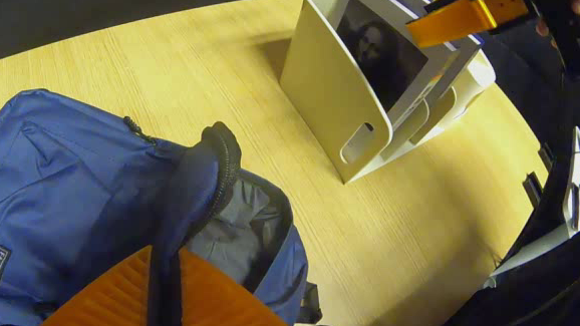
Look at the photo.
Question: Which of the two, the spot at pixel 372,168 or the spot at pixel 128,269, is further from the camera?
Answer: The spot at pixel 372,168 is farther.

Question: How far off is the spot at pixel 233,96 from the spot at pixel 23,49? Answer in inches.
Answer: Best guess: 15.7 inches.

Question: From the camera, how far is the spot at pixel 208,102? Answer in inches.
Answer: Estimated at 18.8 inches.

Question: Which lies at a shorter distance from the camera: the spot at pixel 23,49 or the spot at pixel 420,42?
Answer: The spot at pixel 420,42 sits closer.

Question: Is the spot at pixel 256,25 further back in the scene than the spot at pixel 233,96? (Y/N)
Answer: Y

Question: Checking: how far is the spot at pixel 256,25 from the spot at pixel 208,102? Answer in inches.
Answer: It comes to 9.9 inches.

